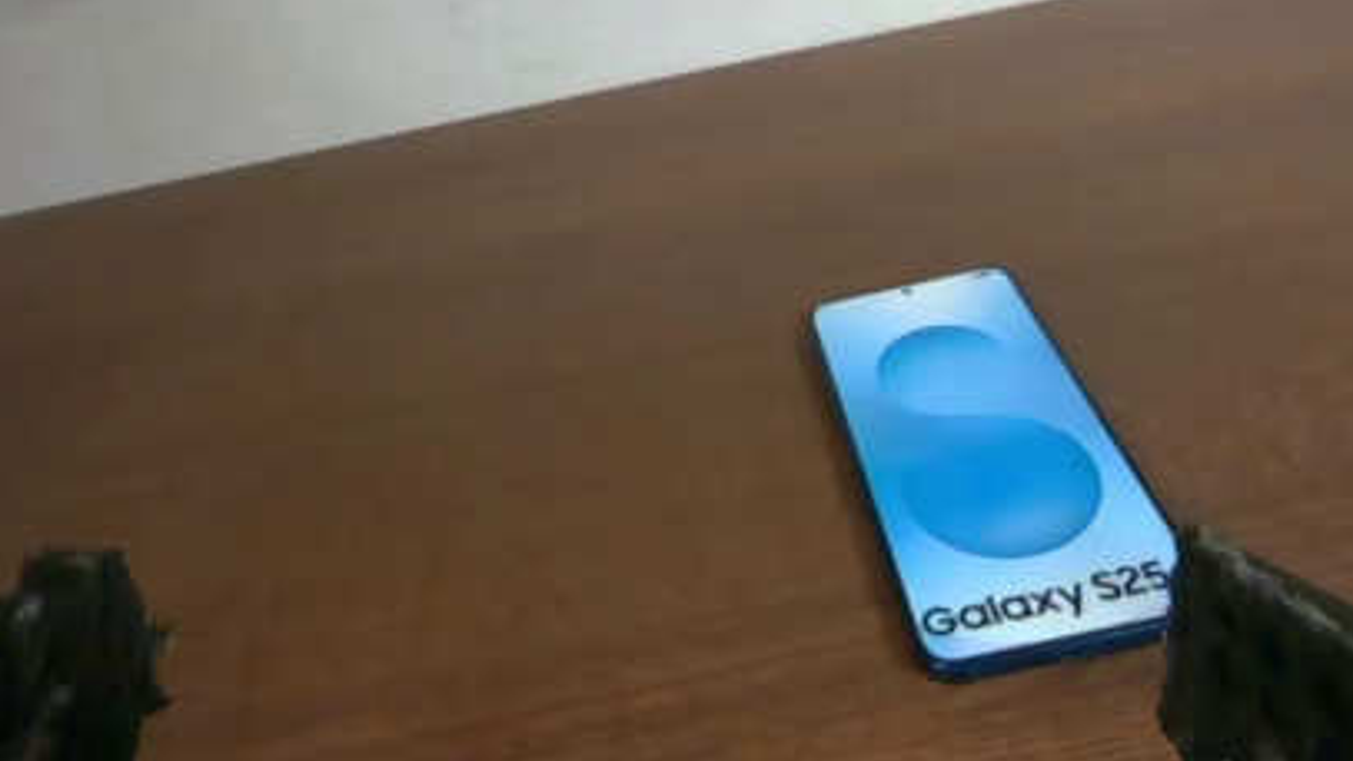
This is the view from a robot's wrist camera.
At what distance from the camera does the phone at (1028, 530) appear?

11.7 in

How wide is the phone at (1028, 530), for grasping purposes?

2.9 in

